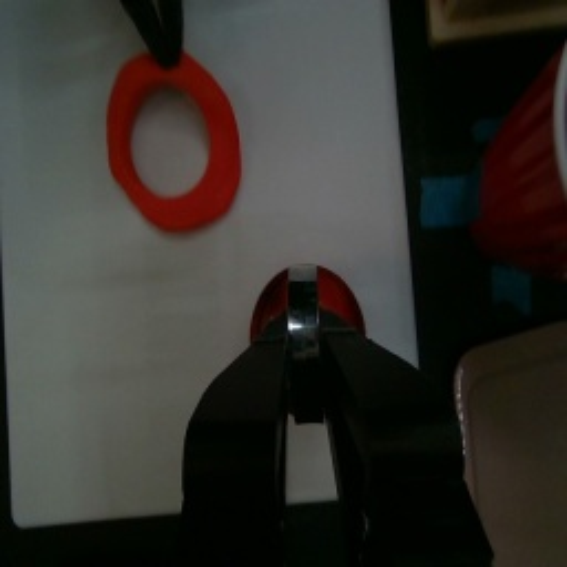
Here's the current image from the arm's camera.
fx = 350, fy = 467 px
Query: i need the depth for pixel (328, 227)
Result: About 23.4 cm
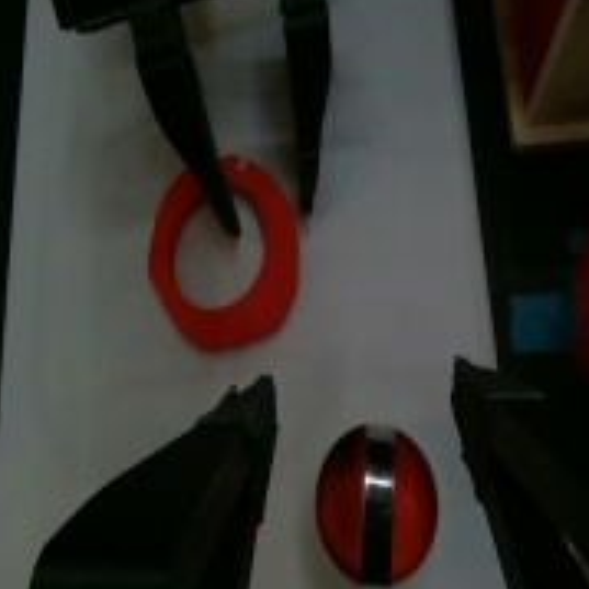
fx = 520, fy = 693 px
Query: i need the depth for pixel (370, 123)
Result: About 31.2 cm
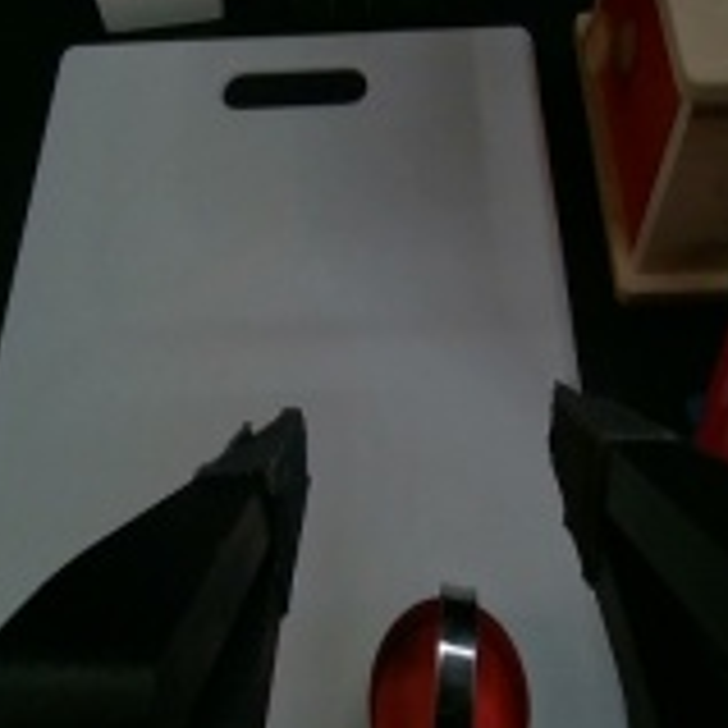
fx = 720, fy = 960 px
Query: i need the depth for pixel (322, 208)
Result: About 38.1 cm
